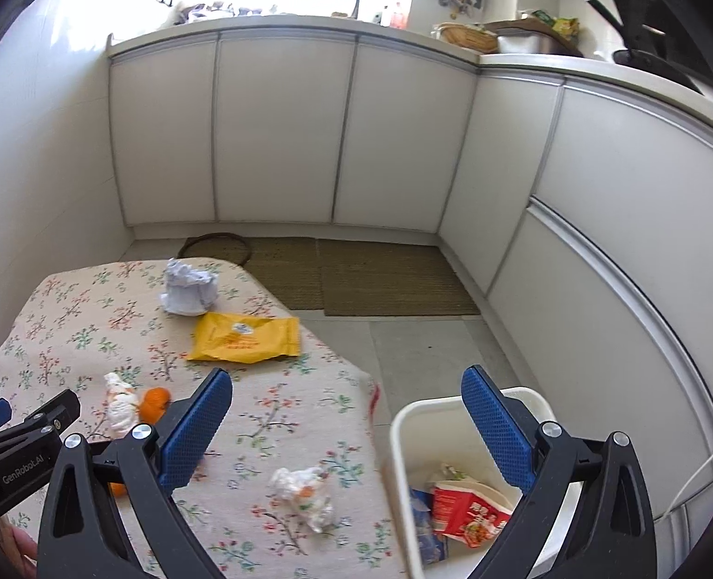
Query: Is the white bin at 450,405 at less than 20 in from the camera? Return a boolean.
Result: true
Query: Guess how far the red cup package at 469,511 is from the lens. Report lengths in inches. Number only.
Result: 12.3
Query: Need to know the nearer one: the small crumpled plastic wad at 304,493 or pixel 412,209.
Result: small crumpled plastic wad at 304,493
